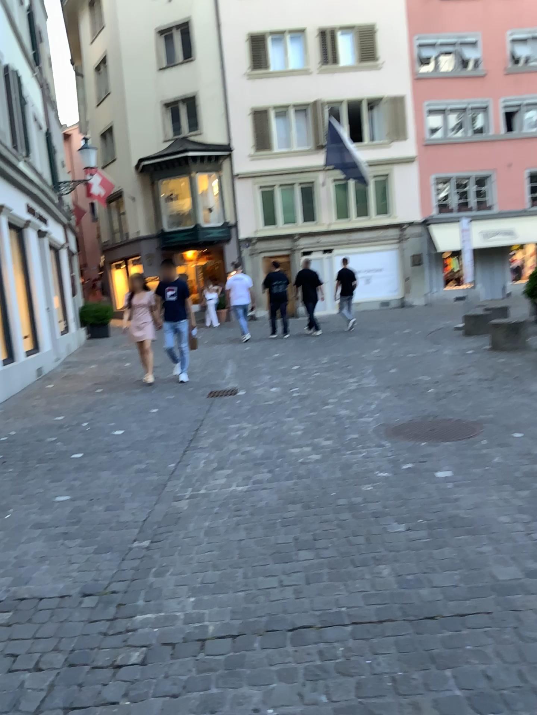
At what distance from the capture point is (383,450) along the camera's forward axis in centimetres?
422

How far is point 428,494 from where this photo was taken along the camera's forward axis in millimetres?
3289

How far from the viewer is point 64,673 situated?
2.08m

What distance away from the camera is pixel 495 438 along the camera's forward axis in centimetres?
422

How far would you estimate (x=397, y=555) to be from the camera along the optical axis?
2.61 m

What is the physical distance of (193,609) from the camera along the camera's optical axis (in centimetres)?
238

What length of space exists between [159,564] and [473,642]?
1446 mm

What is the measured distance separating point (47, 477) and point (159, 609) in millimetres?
2184

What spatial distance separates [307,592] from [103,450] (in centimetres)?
291

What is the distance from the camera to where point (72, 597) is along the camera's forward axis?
257 cm

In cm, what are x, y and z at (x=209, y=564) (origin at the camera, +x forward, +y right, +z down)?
(274, -26, 98)

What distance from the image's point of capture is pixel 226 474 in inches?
159

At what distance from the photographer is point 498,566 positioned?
245 centimetres

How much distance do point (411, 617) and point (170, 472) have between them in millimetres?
2392

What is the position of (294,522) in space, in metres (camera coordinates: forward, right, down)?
(3.11, 0.14, 0.90)

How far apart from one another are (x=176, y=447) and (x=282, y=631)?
9.23ft

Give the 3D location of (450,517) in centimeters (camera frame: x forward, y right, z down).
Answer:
(296, 91, 83)
